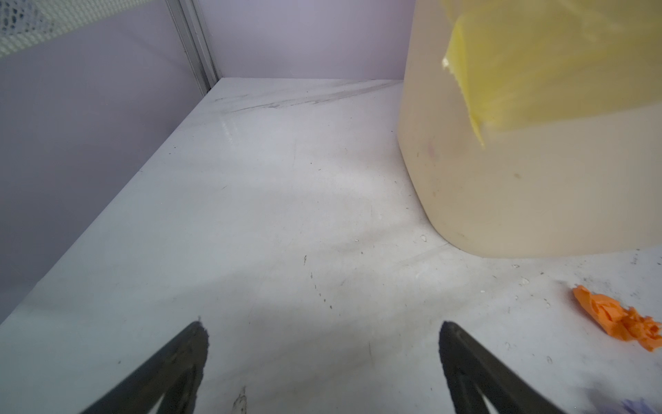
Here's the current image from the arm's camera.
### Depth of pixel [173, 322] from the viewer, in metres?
approx. 0.157 metres

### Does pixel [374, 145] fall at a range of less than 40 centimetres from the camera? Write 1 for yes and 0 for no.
1

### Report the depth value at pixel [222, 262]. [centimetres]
approx. 18.4 centimetres

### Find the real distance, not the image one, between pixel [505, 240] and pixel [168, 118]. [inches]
approx. 16.4 inches

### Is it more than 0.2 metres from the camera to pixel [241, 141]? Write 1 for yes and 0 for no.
1

